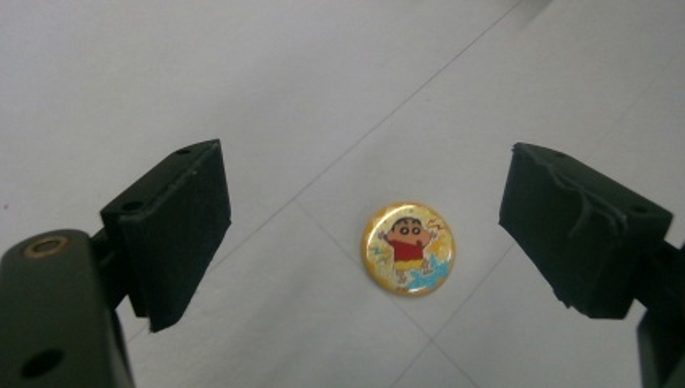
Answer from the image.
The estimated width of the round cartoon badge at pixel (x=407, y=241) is 43 millimeters.
